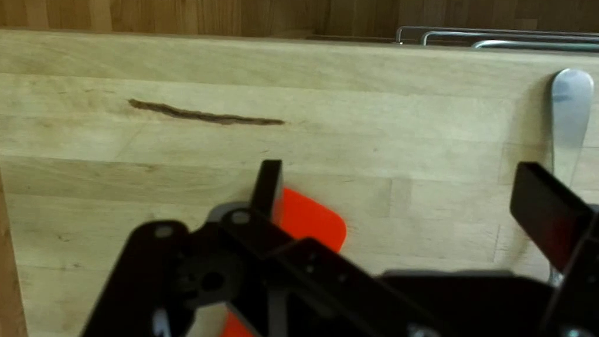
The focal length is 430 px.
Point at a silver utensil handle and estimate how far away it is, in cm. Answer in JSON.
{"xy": [571, 98], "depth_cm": 21.0}
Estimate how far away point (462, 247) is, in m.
0.24
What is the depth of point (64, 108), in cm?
23.1
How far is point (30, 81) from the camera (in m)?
0.23
